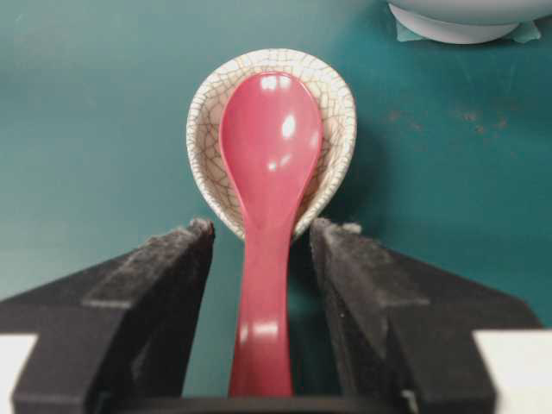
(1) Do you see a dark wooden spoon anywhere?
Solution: no
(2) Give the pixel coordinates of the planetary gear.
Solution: can't see any planetary gear
